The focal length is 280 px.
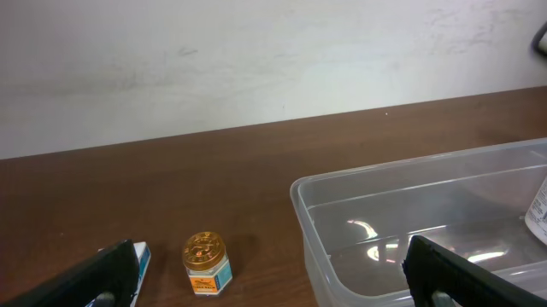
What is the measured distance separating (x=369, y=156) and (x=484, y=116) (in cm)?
32.2

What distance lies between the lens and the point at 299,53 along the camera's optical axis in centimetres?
57.8

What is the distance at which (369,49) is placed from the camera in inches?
23.66

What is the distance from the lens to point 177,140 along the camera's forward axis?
1.930 ft

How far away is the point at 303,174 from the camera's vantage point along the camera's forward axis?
1.453ft

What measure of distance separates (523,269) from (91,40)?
64.7cm

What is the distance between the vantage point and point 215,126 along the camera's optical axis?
61.6 centimetres

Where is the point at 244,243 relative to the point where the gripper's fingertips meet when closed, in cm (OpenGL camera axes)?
(-3.4, -7.1, -22.9)

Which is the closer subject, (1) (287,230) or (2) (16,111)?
(1) (287,230)

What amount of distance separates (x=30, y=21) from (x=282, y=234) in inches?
21.76

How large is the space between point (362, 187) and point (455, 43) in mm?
568

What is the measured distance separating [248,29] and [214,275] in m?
0.456

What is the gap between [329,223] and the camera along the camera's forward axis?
284mm

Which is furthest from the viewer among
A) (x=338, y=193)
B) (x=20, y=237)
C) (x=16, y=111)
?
(x=16, y=111)

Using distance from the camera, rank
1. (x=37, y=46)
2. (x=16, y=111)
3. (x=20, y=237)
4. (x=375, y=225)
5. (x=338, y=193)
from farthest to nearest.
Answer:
1. (x=16, y=111)
2. (x=37, y=46)
3. (x=20, y=237)
4. (x=375, y=225)
5. (x=338, y=193)

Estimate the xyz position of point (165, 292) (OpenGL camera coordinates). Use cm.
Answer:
(-10.9, -13.8, -27.4)

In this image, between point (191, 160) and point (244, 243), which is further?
point (191, 160)

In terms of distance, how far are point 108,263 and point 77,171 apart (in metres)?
0.522

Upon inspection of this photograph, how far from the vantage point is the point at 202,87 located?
22.53 inches

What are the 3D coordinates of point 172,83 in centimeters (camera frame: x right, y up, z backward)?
(-20.6, 14.4, -55.7)

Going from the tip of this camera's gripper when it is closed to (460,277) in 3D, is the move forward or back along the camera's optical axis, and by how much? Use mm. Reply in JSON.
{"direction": "back", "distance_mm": 27}

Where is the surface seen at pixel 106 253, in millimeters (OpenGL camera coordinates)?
(-49, -29, -79)

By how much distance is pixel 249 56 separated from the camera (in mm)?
563

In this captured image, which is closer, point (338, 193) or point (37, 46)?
point (338, 193)

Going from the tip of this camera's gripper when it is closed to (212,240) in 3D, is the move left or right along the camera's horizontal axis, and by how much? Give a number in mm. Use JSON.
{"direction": "left", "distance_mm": 58}

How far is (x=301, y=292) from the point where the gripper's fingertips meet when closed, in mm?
199

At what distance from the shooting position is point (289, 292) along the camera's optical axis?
266 mm
